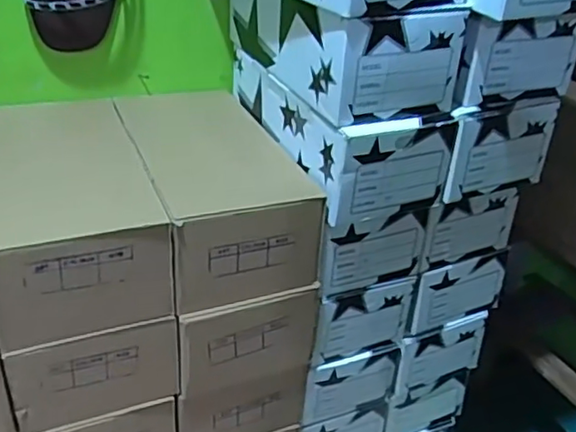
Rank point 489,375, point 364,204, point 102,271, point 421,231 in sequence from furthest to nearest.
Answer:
point 489,375 > point 421,231 > point 364,204 > point 102,271

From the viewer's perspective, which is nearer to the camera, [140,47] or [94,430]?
[94,430]

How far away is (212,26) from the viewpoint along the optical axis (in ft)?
2.288

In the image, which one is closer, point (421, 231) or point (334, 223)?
point (334, 223)

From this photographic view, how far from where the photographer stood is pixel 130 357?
1.756 ft

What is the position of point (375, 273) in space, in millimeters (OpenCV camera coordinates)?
(90, 59, 622)

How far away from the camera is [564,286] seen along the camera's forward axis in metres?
1.177

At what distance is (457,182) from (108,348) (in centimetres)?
35.4

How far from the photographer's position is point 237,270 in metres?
0.537

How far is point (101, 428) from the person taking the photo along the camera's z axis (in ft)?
1.852

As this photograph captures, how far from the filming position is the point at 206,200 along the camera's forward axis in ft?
1.653

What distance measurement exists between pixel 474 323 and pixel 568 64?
0.318 meters

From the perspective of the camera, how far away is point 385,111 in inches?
20.64

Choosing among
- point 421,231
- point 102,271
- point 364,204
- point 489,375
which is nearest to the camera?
point 102,271

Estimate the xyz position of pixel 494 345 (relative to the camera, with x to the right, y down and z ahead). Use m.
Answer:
(0.403, 0.251, 1.187)

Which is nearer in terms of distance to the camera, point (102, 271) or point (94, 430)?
point (102, 271)

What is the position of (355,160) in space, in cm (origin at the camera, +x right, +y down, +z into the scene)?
(5.7, -4.7, 51.7)

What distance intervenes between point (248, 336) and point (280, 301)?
0.045 m

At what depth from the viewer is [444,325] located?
0.713m

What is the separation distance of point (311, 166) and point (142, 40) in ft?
0.858

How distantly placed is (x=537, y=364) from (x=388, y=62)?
62.7 cm

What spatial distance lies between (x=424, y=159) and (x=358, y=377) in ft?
0.909

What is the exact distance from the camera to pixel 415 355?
0.717 meters
